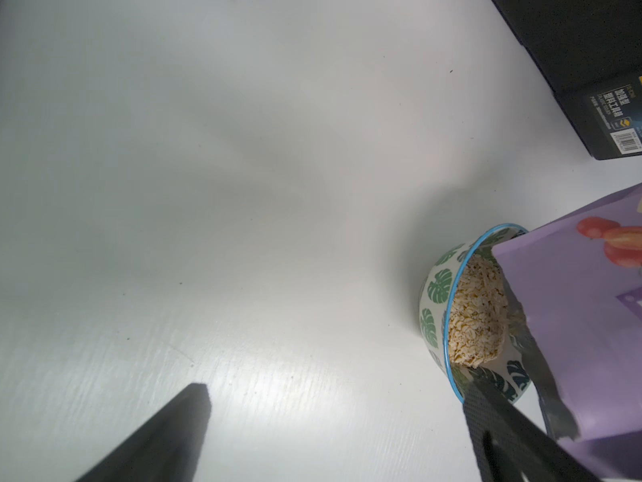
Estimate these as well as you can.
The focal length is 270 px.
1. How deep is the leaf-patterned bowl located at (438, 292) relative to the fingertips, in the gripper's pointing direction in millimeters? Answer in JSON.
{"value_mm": 74}
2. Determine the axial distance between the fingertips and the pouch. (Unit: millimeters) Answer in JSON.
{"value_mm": 36}
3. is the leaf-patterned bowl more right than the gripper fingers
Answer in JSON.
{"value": true}
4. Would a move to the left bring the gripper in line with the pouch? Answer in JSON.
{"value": false}
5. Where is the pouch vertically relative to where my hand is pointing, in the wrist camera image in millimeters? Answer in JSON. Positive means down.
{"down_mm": -8}
